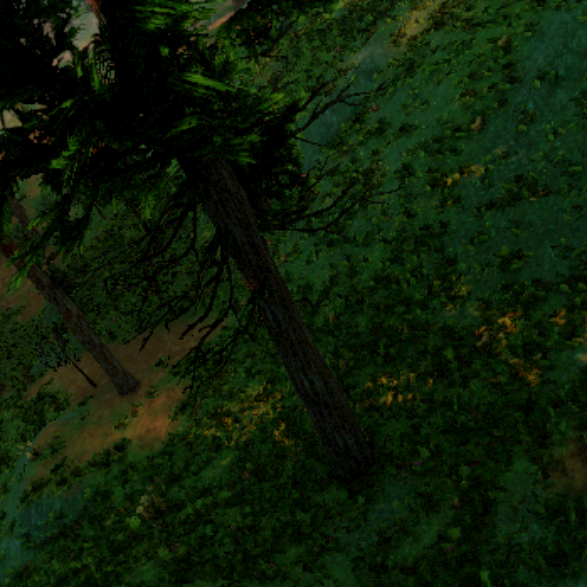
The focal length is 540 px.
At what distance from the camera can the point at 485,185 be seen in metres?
15.3

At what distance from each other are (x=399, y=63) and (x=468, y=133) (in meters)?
7.12

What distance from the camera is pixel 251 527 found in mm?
11015

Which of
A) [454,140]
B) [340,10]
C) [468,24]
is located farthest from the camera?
[340,10]

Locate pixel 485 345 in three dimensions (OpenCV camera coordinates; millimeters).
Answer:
(4559, 1277, 12398)

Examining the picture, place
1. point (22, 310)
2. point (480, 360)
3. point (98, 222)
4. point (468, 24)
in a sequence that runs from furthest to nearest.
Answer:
point (98, 222)
point (22, 310)
point (468, 24)
point (480, 360)

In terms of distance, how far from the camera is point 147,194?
7.82m

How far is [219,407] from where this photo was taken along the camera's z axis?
55.8 ft

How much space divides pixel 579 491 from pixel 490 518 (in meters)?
1.55

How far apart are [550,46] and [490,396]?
10268 millimetres

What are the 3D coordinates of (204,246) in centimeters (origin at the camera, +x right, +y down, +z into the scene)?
(-433, -219, 2734)

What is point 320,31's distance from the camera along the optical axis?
102 ft

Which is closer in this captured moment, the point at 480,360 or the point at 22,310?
the point at 480,360

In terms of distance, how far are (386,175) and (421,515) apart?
491 inches

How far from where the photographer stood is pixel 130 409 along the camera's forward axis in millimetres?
20146

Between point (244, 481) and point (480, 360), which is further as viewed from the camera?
point (244, 481)

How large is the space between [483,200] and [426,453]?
7746mm

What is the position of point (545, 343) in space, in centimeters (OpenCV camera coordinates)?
(549, 113, 1128)

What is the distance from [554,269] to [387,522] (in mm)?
6981

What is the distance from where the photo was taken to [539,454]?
912 cm

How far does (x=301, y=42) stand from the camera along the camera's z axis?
3187cm

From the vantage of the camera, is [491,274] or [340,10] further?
[340,10]

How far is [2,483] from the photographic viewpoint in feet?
71.1
